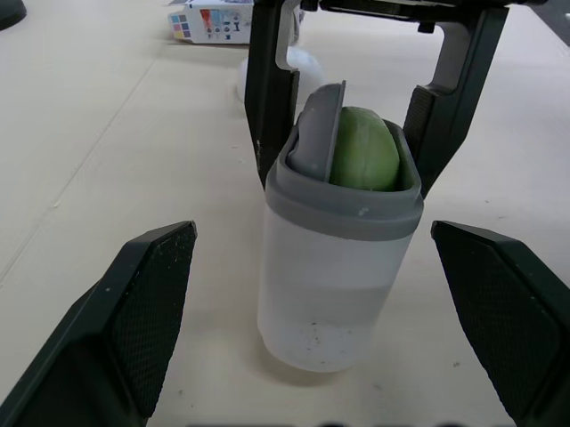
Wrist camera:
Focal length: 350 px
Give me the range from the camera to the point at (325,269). ~92 millimeters.
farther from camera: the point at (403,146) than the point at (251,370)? No.
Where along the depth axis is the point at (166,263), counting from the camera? ~79 millimeters.
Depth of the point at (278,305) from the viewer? ~108 millimeters.
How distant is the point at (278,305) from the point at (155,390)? ~45 millimeters.
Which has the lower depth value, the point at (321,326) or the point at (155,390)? The point at (155,390).
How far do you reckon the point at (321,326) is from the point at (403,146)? ~58 millimeters.
